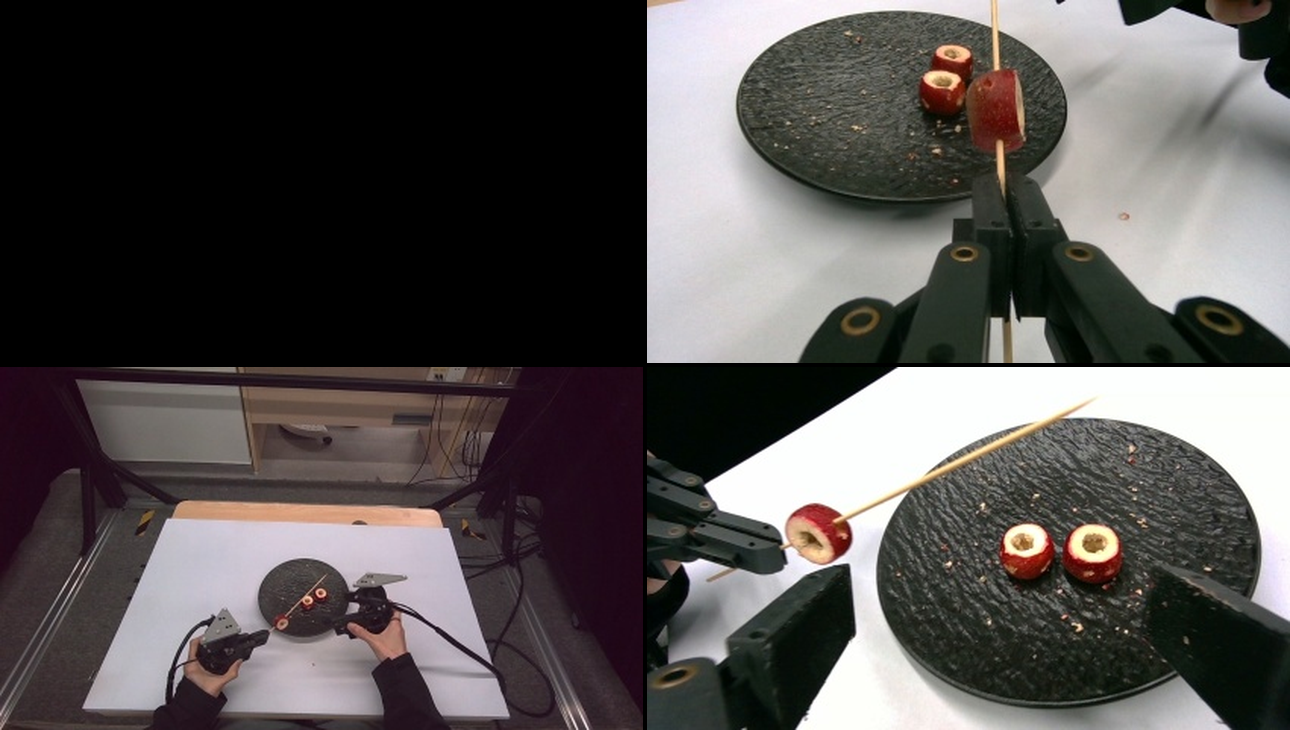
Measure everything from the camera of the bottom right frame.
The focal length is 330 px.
Q1. How far does the point at (x=750, y=400) sit from the plate at (x=966, y=617)? (Unit: mm)
A1. 578

Q2. In terms of distance to the camera, which is greater: the point at (x=816, y=529) or the plate at (x=966, y=617)?
A2. plate at (x=966, y=617)

Q3. how far away is the point at (x=1078, y=498) from the camera in this shot
(Unit: mm)
A3. 215

Q4. Less than 300 millimetres from the camera: is that where the point at (x=873, y=405) is? (yes/no)
A4. no

Q5. How far away does the point at (x=1022, y=490) sit from the point where this was shot? (Unit: mm)
A5. 235

